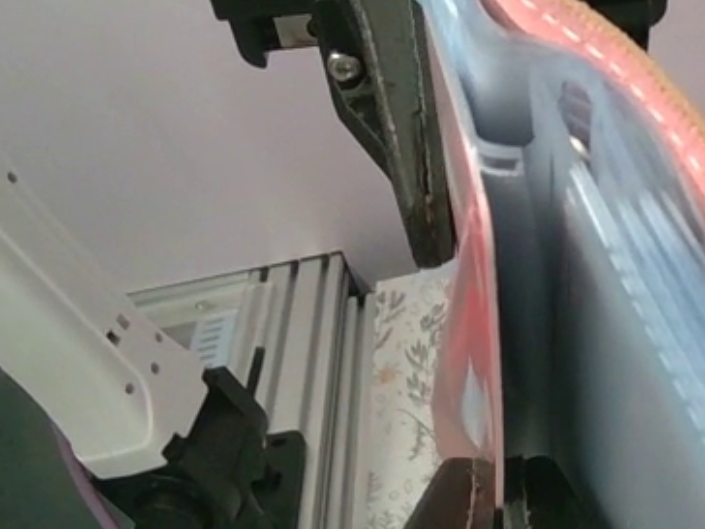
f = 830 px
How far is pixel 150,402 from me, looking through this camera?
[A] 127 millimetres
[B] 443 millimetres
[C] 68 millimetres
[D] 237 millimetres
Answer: B
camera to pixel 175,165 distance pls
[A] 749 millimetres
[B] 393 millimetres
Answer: A
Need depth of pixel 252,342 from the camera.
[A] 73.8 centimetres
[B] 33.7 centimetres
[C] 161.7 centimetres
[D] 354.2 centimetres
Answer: A
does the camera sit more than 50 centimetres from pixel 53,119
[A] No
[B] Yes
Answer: B
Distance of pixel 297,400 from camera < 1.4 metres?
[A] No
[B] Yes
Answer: B
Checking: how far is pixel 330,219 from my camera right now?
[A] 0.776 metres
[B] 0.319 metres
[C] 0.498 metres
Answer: A
